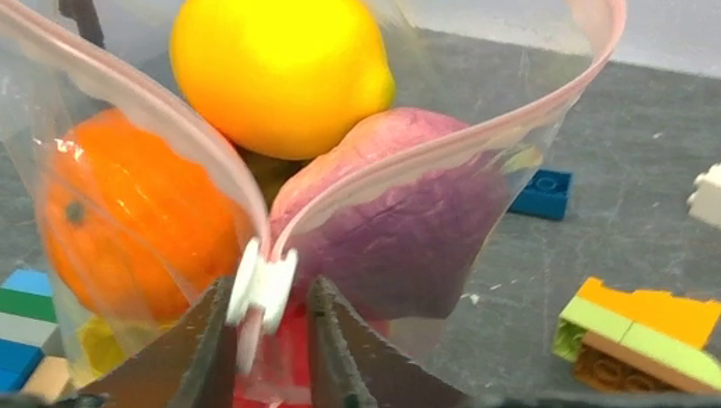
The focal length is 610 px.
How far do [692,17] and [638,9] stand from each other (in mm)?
47

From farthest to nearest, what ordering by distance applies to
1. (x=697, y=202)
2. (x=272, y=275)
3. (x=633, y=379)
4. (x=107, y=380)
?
(x=697, y=202)
(x=633, y=379)
(x=272, y=275)
(x=107, y=380)

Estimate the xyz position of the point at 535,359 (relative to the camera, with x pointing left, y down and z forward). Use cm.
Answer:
(-9.9, 9.0, 36.1)

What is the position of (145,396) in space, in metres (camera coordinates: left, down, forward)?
(0.027, 0.025, 0.074)

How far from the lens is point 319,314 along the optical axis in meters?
0.116

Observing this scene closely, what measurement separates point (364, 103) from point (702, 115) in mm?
459

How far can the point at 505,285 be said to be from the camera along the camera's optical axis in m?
0.409

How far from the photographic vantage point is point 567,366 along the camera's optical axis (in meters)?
0.357

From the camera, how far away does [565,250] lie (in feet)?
1.420

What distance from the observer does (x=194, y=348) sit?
9.3cm

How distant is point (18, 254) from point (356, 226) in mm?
407

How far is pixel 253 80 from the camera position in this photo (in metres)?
0.193

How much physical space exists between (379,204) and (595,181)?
1.249 feet

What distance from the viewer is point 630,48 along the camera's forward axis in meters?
0.658

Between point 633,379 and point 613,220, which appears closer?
point 633,379

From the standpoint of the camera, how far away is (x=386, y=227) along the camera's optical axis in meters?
0.157

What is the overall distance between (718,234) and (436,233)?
34.9 cm

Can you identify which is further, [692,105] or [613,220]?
[692,105]

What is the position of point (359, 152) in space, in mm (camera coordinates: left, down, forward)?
(1, -14, 167)

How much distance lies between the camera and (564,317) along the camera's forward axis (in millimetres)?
344

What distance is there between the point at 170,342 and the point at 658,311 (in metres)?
0.315

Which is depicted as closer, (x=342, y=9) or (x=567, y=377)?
(x=342, y=9)

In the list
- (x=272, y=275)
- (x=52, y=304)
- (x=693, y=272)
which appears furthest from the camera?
(x=693, y=272)
